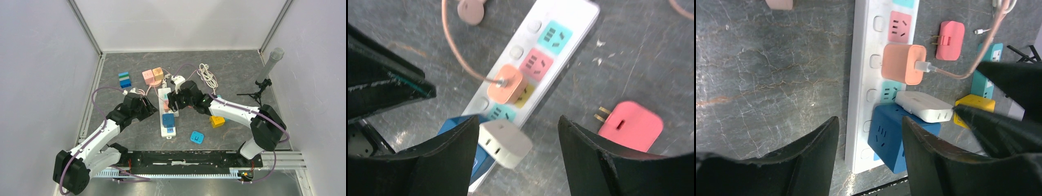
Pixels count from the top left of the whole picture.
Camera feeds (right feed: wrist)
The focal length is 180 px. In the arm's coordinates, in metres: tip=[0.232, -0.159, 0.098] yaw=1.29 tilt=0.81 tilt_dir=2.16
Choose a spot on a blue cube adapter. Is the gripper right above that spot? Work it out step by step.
Blue cube adapter: pixel (895, 139)
Spot straight below the gripper: (829, 96)
Error right in the picture ≈ 0.040 m
Error up in the picture ≈ -0.035 m
Picture right, in the arm's axes = (cos(yaw), sin(yaw)) = (cos(1.29), sin(1.29)) = (0.277, 0.961)
Picture up, in the arm's axes = (-sin(yaw), cos(yaw)) = (-0.961, 0.277)
Move = error right × picture right + error up × picture up = 0.040 × (0.277, 0.961) + (-0.035) × (-0.961, 0.277) = (0.045, 0.029) m
New position = tip + move = (0.232, -0.159) + (0.045, 0.029) = (0.277, -0.130) m
Distance to move = √(0.045² + 0.029²) = 0.054 m
Lined up (within 0.02 m)? 0.054 ≥ 0.02, so no
